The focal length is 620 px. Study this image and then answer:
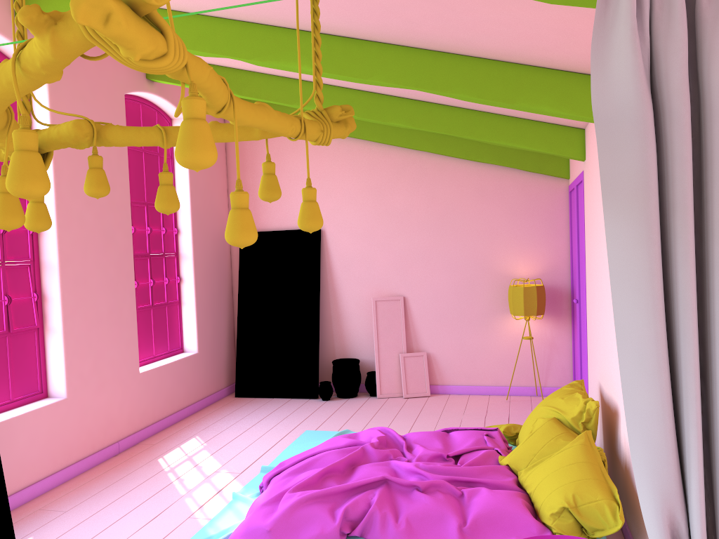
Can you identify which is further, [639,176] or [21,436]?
[21,436]

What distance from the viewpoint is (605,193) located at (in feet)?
6.45

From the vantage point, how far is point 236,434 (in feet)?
21.6

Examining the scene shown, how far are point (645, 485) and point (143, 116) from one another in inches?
260

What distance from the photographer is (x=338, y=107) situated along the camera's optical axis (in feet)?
8.73

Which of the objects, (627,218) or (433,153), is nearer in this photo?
(627,218)

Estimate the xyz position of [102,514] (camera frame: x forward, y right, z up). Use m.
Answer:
(4.66, -1.92, -1.78)

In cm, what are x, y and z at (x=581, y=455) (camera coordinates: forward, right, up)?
(376, 134, -108)

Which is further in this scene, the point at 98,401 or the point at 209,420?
the point at 209,420

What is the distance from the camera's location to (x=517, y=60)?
400 centimetres

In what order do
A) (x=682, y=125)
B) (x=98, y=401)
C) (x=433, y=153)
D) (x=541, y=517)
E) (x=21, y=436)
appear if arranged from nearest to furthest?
(x=682, y=125) → (x=541, y=517) → (x=21, y=436) → (x=98, y=401) → (x=433, y=153)

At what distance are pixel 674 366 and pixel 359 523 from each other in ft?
7.82

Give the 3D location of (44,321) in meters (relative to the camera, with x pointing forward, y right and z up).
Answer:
(5.47, -2.77, -0.39)

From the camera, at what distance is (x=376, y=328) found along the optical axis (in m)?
7.99

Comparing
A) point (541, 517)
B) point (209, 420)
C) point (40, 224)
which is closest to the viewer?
point (40, 224)

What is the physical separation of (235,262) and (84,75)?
3420 mm

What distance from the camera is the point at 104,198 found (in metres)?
6.02

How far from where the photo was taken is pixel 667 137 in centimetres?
184

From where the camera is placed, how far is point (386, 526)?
3.63 metres

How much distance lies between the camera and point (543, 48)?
3654 mm

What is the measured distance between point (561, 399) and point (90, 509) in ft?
12.0

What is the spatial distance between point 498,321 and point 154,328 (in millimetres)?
4161

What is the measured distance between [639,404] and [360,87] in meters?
4.76
